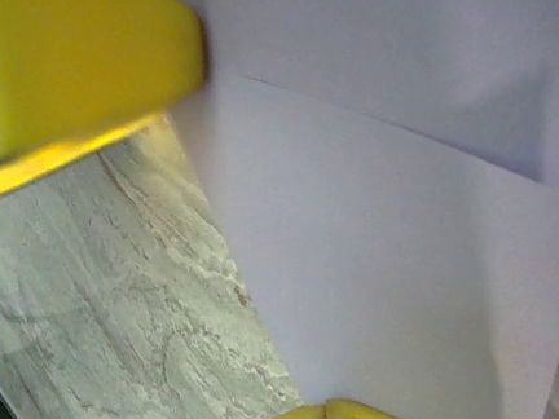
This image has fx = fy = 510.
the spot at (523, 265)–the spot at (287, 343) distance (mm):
52
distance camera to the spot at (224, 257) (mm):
109
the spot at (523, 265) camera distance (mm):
60
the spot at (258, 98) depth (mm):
90
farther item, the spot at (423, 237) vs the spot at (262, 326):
spot at (262, 326)
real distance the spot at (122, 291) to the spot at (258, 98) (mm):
87
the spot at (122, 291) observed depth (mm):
152
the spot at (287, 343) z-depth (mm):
98
